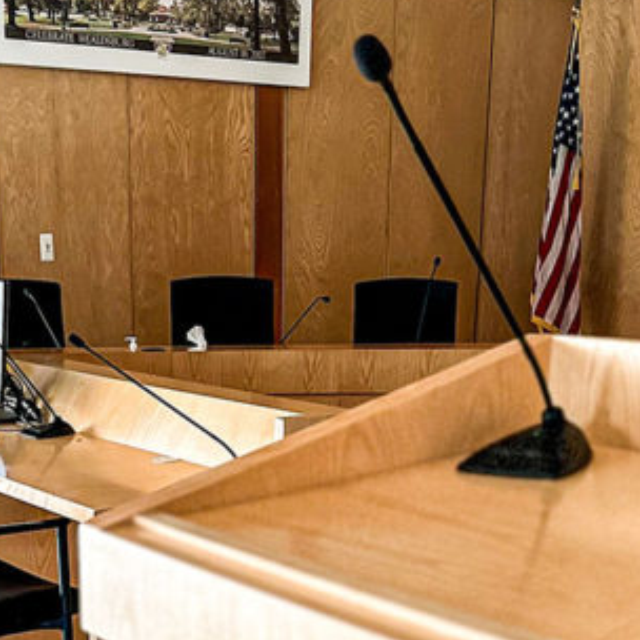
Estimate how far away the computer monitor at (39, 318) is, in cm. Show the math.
Edges: (35, 279), (35, 349)
Real span across the line of sight ≈ 28.4 cm
Apparent span = 349 - 279 = 70 px
Focal length ≈ 900 px
Distance = focal length × real span / apparent span = 900 × 28.4 / 70 = 365.1 cm
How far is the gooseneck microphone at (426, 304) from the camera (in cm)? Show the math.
Edges: (438, 255), (416, 342)
Real span across the line of sight ≈ 40.2 cm
Apparent span = √((438 - 416)² + (342 - 255)²) = 90 px
Distance = focal length × real span / apparent span = 900 × 40.2 / 90 = 402.0 cm
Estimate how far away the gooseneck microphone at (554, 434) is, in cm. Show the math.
Edges: (353, 41), (577, 474)
Real span across the line of sight ≈ 43.5 cm
Apparent span = √((577 - 353)² + (474 - 41)²) = 488 px
Distance = focal length × real span / apparent span = 900 × 43.5 / 488 = 80.2 cm
